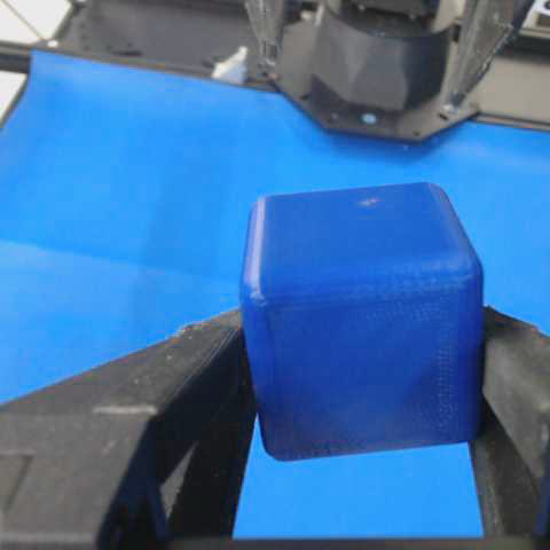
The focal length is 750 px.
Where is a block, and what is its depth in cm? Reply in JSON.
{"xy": [361, 331], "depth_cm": 12.1}
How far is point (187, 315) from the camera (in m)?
0.509
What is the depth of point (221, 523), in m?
0.121
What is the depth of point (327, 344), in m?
0.121
